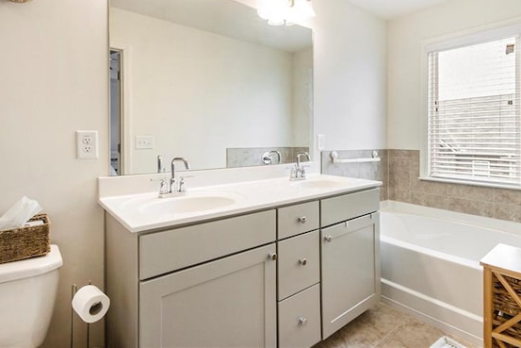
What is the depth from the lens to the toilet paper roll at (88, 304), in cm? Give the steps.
Opposite edges: (76, 291), (103, 317)
True size across the view ≈ 13.3 cm
Apparent size = √((103 - 76)² + (317 - 291)²) = 37 px
Focal length ≈ 290 px
Depth = focal length · true size / apparent size = 290 · 13.3 / 37 = 104.2 cm
